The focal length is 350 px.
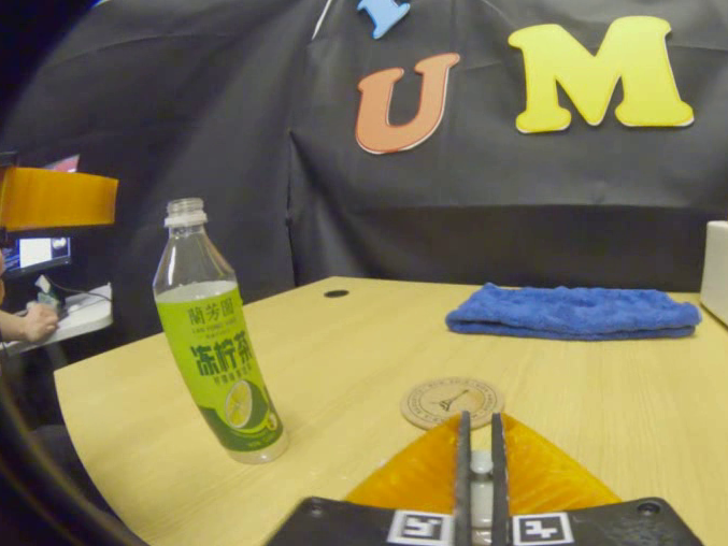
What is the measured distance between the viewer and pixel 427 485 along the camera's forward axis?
91 mm

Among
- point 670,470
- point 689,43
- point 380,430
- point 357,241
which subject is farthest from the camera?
point 357,241

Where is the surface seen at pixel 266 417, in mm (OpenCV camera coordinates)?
(-81, 116, 229)

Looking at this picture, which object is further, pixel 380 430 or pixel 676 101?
pixel 676 101

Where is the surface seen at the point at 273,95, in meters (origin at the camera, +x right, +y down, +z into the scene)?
(-0.351, -0.631, 0.970)

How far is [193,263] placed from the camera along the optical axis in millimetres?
212

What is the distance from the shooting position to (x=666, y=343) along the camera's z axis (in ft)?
0.89

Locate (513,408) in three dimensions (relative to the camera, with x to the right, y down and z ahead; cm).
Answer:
(11.2, 12.7, 24.0)

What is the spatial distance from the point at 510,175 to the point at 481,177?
2.48 inches

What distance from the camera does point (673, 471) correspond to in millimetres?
111

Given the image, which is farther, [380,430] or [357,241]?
[357,241]

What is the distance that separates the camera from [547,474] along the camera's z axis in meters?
0.08

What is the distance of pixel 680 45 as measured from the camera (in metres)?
0.29

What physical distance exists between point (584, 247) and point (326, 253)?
0.68 meters

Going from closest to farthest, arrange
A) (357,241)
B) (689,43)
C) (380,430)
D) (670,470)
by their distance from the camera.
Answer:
1. (670,470)
2. (380,430)
3. (689,43)
4. (357,241)

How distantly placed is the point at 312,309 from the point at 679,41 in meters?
0.92

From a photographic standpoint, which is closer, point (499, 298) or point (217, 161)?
point (499, 298)

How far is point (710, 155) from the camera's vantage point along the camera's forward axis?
30.9 centimetres

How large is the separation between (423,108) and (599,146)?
42.3 centimetres

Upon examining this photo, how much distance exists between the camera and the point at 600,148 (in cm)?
45.7

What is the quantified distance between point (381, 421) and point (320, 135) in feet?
2.94

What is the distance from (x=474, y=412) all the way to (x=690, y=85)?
2.210 ft

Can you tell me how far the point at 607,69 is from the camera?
16.29 inches
